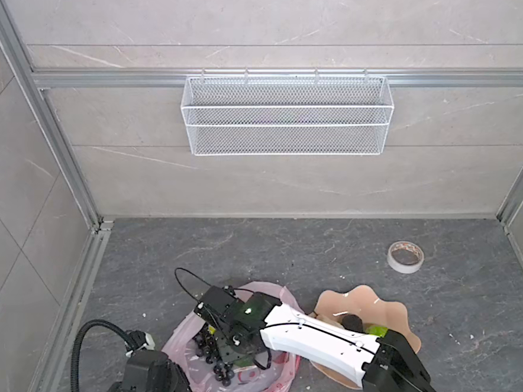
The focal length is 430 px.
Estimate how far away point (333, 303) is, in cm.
99.3
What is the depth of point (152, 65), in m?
0.922
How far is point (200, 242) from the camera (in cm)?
117.5
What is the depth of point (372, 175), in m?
1.154
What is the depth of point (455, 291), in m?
1.076
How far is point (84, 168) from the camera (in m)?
1.137
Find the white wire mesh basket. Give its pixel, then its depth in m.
(220, 123), 0.894 m
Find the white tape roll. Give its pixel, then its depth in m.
(393, 265), 1.109 m
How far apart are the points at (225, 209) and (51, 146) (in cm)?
46.6
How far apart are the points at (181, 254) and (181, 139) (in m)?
0.341
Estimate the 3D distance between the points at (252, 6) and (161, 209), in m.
0.604
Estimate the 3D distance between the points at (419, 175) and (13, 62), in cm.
97.5
